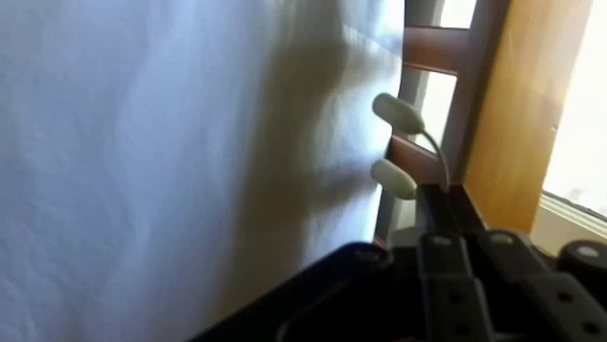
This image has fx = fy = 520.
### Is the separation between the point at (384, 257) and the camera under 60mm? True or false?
false

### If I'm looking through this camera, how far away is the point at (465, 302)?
roughly 95mm

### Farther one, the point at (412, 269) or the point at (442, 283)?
the point at (412, 269)

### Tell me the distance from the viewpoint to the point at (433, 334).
roughly 87mm

